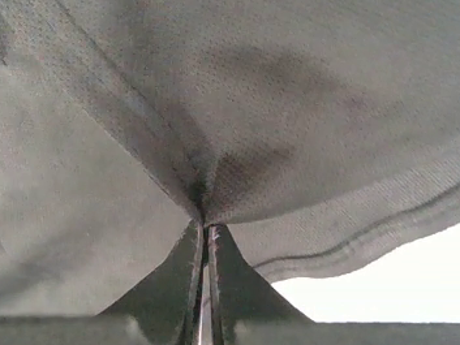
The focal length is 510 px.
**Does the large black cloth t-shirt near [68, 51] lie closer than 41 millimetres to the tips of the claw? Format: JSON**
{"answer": false}

